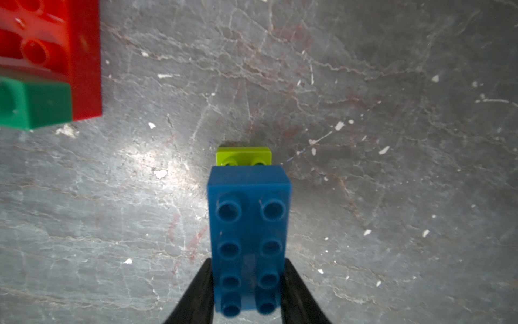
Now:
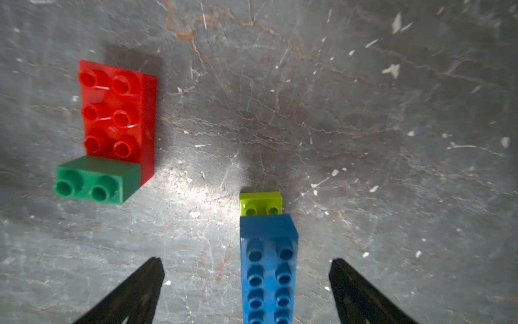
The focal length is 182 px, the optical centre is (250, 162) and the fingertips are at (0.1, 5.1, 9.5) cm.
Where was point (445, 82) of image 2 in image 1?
[486, 8]
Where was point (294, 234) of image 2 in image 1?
[285, 185]
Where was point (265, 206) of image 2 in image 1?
[249, 161]
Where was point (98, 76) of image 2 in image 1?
out of view
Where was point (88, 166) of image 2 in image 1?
out of view
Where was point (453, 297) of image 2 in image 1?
[456, 282]
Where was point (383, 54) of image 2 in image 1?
out of view
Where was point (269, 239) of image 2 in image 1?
[251, 191]
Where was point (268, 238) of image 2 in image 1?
[249, 190]
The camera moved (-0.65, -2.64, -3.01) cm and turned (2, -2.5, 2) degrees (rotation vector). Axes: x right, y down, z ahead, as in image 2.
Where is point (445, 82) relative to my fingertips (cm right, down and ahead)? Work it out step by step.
Match in image 1: (486, 8)
Lens distortion: small
With the camera's turn undone = (486, 8) rotated by (-2, 2.5, -2) degrees = (495, 2)
Disparity in y = 2 - 82 = -80 px
Pixels from centre = 2 - 162 = -160 px
Depth = (focal length * move down - pixels from centre * move ahead) / disparity = (182 * (-2.64) - (-160) * (-3.01)) / (-80) = (-480.48 - 481.6) / (-80) = -962.08 / (-80) = 12.0 cm
Right of the camera: about 13.0 cm
Down from the camera: about -4.9 cm
Offset = (right, down, depth) - fingertips = (13.0, -4.9, 12.0) - (0.1, 5.1, 9.5) = (12.9, -10.0, 2.5) cm
Is that point where the fingertips would close? no
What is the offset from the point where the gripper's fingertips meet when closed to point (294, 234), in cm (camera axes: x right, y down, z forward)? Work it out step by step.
Match in image 1: (285, 185)
Lens distortion: small, but non-square pixels can throw off triangulation
Estimated depth: about 9.8 cm
Right of the camera: about 2.4 cm
Down from the camera: about 3.6 cm
Offset = (right, down, depth) - fingertips = (2.4, 3.6, 9.8) - (0.1, 5.1, 9.5) = (2.3, -1.5, 0.3) cm
Is that point where the fingertips would close? maybe
